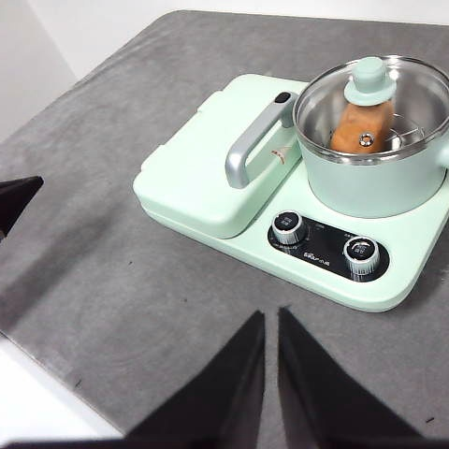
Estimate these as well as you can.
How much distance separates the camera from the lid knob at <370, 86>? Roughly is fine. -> 40 centimeters
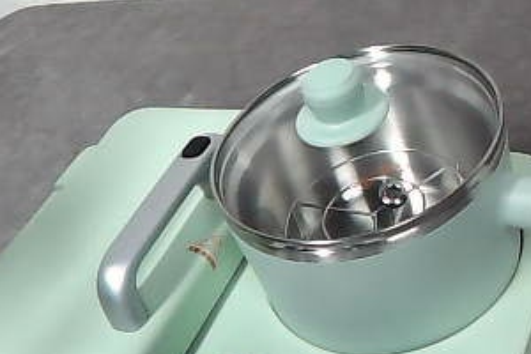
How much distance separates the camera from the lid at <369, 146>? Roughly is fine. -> 42 centimeters
